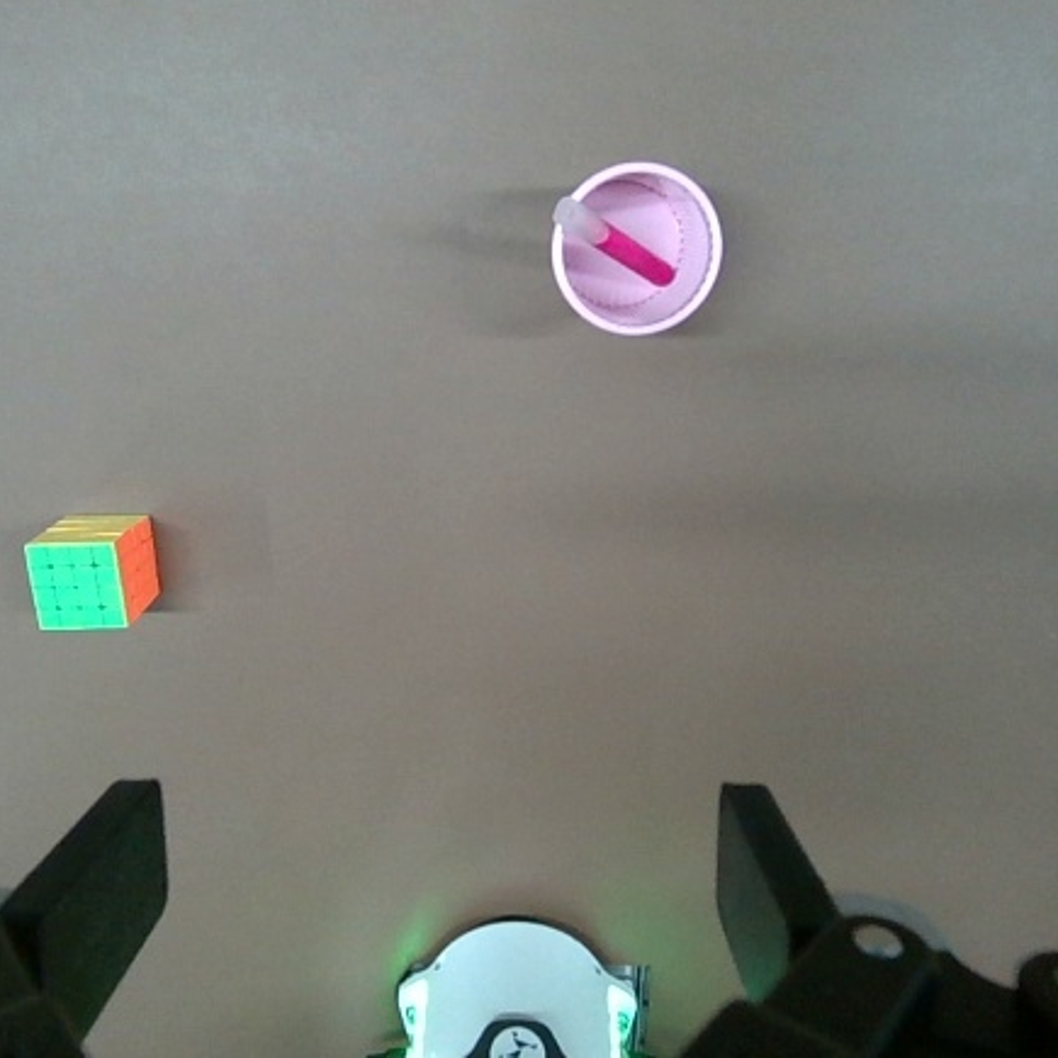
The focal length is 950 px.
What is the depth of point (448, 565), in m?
0.648
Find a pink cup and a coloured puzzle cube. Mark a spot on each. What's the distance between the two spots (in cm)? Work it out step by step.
Pink cup: pixel (648, 200), depth ≈ 57.1 cm
Coloured puzzle cube: pixel (91, 560), depth ≈ 59.3 cm
Difference in the image plane ≈ 41.2 cm
Depth difference = 59.3 - 57.1 = 2.2 cm
Total distance = √(difference in the image plane² + depth difference²) = √(41.2² + 2.2²) = 41.3 cm
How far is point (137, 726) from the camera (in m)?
0.688
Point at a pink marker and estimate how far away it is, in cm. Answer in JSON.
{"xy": [577, 220], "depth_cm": 49.3}
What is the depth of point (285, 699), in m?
0.678
